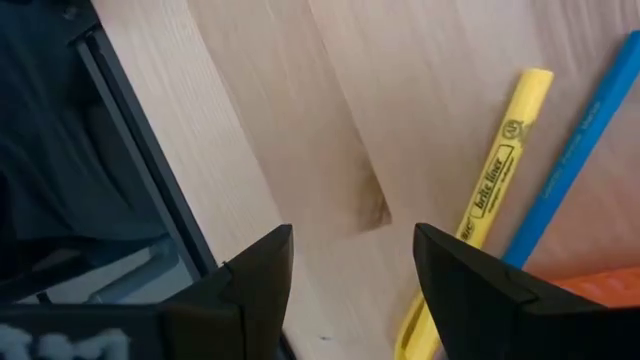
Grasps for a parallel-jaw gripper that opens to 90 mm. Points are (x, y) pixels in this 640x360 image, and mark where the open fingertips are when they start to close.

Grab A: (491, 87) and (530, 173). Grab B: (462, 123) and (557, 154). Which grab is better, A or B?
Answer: B

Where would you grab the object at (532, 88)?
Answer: [[455, 145], [547, 171]]

